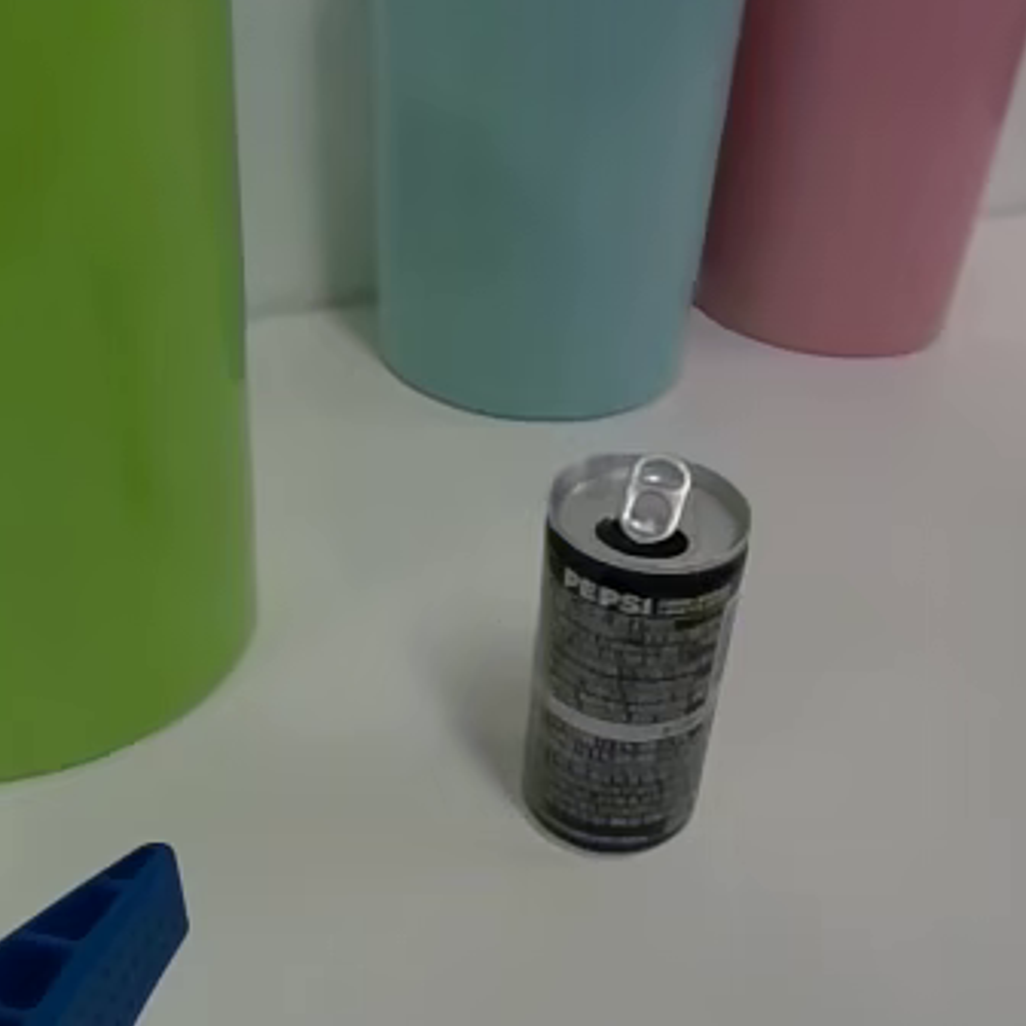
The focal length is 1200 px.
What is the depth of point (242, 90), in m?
0.54
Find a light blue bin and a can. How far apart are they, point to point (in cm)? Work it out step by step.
Light blue bin: pixel (554, 114), depth ≈ 46.3 cm
Can: pixel (639, 654), depth ≈ 29.9 cm
Difference in the image plane ≈ 19.5 cm
Depth difference = 46.3 − 29.9 = 16.4 cm
Straight-line distance = √(difference in the image plane² + depth difference²) = √(19.5² + 16.4²) = 25.5 cm
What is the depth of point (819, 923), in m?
0.33
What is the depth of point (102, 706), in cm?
33.5
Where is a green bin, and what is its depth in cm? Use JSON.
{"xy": [53, 297], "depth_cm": 26.8}
